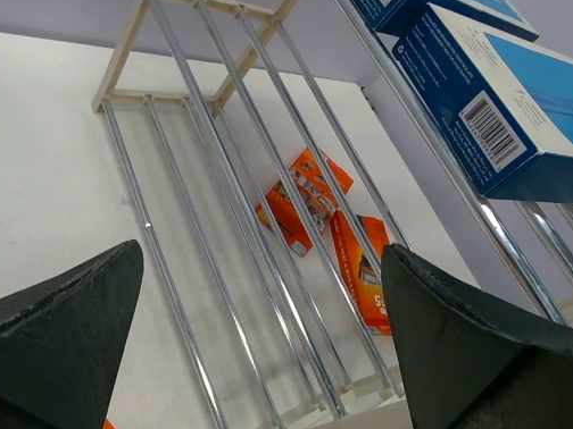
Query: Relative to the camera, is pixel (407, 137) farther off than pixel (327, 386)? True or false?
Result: True.
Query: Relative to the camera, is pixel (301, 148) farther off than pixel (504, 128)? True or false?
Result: True.
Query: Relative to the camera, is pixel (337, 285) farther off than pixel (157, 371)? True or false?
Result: False.
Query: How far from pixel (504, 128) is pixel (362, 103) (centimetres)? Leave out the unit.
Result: 81.7
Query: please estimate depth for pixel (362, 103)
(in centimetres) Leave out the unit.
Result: 100.0
